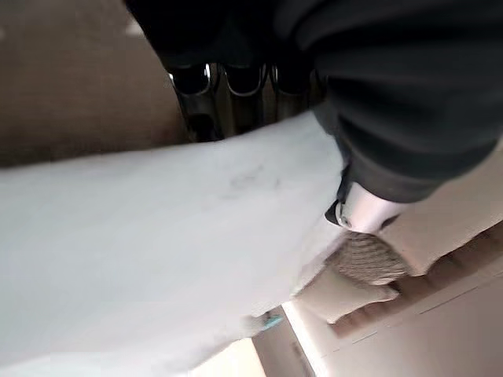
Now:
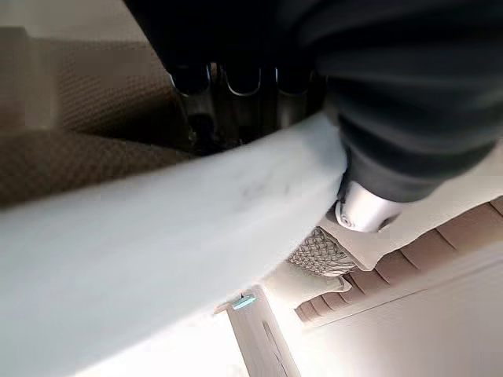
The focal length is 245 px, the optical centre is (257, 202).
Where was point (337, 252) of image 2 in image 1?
[390, 259]
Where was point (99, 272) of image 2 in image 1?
out of view
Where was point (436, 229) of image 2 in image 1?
[481, 232]
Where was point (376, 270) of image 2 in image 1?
[422, 276]
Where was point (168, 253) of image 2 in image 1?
out of view
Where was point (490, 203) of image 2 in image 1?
out of view
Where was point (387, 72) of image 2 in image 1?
on the gripper
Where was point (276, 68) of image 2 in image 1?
on the gripper
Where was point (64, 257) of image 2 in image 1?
out of view
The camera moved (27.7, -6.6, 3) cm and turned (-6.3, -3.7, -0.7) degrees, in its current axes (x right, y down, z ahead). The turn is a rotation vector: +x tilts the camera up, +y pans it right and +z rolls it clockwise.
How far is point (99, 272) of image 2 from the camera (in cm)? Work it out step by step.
In image 1: out of view, so can't triangulate
Depth by eye: about 6.9 cm
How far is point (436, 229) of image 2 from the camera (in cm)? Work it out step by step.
In image 1: (481, 232)
Lens distortion: small
Without the rotation = (481, 232) rotated by (6.3, 3.7, 0.7) degrees = (510, 209)
Parallax in x = 510 - 436 = 74 px
Pixels from centre = 510 - 257 = 253 px
Depth = (focal length * move right - pixels from centre * move ahead) / parallax = (245 * 27.7 - 253 * 3) / 74 = (6786.5 - 759) / 74 = 6027.5 / 74 = 81.5 cm
